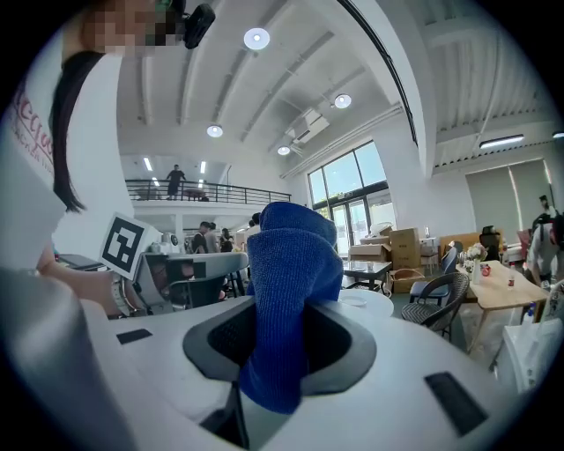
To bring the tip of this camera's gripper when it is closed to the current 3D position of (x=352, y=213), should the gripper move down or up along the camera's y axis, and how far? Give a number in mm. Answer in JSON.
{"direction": "up", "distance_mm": 690}

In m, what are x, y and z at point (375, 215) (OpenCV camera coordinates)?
(3.409, -0.512, 4.226)

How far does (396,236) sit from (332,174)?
13.502ft

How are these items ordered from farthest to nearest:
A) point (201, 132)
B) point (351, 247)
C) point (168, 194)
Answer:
point (201, 132)
point (168, 194)
point (351, 247)

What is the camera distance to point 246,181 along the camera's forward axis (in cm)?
610.6

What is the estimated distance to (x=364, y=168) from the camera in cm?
442.1

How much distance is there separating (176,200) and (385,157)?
7.676m

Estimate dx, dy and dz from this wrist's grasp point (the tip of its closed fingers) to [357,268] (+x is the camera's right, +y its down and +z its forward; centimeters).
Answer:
(94.8, 43.2, 138.9)

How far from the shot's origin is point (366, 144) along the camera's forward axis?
422.2cm

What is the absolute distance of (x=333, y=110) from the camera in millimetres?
3972

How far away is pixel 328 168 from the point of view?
5.770 metres

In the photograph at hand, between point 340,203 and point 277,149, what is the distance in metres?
4.303

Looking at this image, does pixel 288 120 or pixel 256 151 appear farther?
pixel 256 151

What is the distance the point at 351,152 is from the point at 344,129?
1.044 meters

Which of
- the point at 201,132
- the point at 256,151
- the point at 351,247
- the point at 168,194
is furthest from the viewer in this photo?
the point at 256,151

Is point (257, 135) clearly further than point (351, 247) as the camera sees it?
Yes

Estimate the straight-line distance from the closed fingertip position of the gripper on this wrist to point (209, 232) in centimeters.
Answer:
278.4

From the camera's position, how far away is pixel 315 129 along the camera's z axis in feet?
14.480

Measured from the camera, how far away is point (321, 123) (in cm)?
410.1

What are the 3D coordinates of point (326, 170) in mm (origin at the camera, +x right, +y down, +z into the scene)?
(2127, -2820, 5859)

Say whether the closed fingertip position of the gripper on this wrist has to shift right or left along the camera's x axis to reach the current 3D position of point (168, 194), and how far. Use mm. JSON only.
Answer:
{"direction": "left", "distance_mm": 4233}

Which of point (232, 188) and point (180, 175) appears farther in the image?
point (232, 188)

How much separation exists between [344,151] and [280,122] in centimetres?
304.3

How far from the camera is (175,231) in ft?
13.053

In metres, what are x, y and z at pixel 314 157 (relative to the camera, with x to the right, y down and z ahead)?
(1.472, -3.303, 5.541)

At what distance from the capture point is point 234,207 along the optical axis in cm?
528.9

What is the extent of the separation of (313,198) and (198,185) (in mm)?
5423
